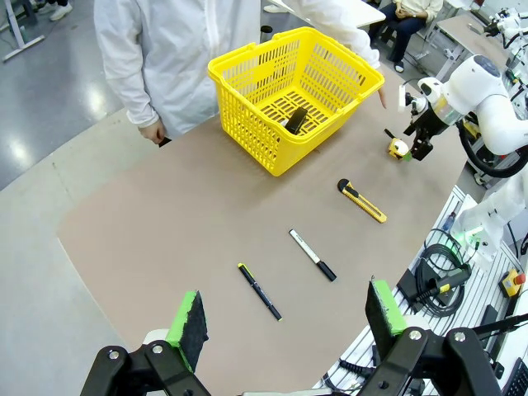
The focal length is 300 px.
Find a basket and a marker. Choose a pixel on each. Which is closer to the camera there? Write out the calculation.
Basket: at (301, 69), depth ≈ 77.0 cm
Marker: at (319, 263), depth ≈ 59.3 cm
Depths: 59.3 < 77.0
Answer: marker
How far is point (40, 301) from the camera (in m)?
1.16
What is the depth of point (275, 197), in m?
0.65
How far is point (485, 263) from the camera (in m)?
0.81
